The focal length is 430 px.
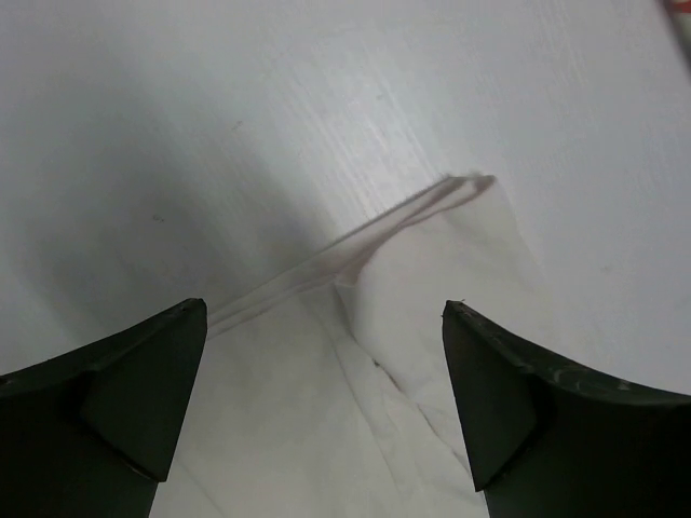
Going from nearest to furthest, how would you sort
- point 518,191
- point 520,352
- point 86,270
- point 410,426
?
1. point 520,352
2. point 86,270
3. point 518,191
4. point 410,426

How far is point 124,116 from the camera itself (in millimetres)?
203

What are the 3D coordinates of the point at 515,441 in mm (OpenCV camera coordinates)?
(37, 37, 87)

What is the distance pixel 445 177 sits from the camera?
0.233m

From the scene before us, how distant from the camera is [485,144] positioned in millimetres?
232

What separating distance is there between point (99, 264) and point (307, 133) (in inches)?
4.99

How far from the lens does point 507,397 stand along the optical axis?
91mm

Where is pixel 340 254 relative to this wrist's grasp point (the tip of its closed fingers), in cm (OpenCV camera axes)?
(0.7, -2.2, 8.5)

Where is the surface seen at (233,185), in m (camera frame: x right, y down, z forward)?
(-0.053, -0.040, 0.218)

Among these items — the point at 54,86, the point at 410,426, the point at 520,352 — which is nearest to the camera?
the point at 520,352

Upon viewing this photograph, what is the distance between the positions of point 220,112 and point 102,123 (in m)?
0.057

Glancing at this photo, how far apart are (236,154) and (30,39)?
102 millimetres

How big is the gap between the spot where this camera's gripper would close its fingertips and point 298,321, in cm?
9.4

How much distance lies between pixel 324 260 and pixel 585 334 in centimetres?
17.9

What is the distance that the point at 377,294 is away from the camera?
244 millimetres

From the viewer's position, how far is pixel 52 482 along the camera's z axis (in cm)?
7.3

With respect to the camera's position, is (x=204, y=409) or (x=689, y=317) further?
(x=689, y=317)

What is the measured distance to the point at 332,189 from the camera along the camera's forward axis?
0.226 meters

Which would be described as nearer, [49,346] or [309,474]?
[49,346]

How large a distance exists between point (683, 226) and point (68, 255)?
359mm

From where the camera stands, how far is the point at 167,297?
226 millimetres

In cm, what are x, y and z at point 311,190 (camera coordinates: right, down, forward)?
(-1.4, -3.8, 22.4)

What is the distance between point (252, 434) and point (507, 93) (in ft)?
0.797

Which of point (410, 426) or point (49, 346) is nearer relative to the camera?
point (49, 346)

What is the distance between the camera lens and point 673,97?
24.1 centimetres

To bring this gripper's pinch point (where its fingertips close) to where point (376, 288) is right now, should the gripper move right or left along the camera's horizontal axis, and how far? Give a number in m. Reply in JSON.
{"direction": "right", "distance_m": 0.028}

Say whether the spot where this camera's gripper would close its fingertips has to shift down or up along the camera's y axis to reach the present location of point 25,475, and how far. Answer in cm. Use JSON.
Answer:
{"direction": "down", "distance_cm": 1.7}
